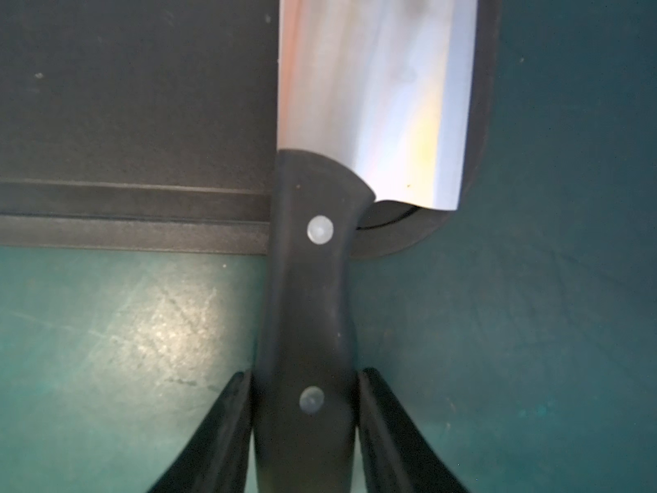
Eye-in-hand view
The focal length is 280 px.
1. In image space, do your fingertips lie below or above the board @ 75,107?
below
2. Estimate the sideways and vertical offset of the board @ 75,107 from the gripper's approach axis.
left: 7.8 cm, up: 8.4 cm
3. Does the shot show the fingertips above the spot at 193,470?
yes
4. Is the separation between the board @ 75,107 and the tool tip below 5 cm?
no
